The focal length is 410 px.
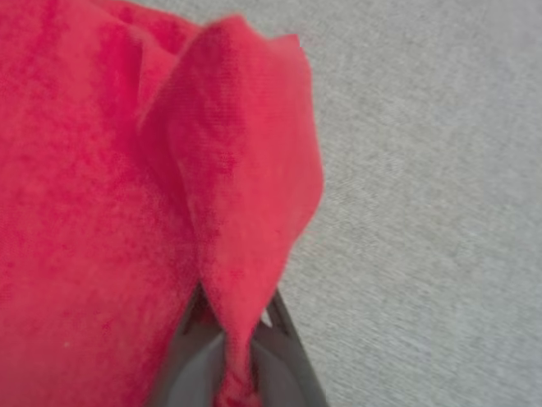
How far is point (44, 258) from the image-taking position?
4.64 inches

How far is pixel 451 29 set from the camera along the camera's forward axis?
0.620 ft

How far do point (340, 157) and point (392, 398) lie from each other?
3.50 inches

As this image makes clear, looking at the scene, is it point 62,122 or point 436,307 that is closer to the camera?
point 62,122

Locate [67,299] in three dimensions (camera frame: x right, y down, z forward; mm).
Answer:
(-63, 30, 118)

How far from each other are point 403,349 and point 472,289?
37mm

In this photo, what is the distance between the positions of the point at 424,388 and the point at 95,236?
128 mm

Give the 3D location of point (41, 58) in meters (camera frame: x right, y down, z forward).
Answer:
(-0.075, -0.048, 0.127)

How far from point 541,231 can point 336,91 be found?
0.10 metres

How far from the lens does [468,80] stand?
185mm

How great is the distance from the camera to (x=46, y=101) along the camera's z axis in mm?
126

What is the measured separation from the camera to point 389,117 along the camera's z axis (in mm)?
168

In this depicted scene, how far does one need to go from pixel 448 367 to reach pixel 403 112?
0.10 meters

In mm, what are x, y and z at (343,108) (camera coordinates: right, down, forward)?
(27, -36, 162)

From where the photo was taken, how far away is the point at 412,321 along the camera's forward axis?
0.15m

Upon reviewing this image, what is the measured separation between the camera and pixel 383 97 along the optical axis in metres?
0.17

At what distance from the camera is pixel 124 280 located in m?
0.12

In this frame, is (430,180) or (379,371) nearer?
(379,371)

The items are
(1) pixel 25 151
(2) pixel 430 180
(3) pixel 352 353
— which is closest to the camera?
(1) pixel 25 151

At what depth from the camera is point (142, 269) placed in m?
0.12

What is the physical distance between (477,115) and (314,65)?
73 millimetres

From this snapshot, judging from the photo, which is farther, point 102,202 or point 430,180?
point 430,180

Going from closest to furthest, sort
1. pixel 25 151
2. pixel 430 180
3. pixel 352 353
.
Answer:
pixel 25 151 < pixel 352 353 < pixel 430 180
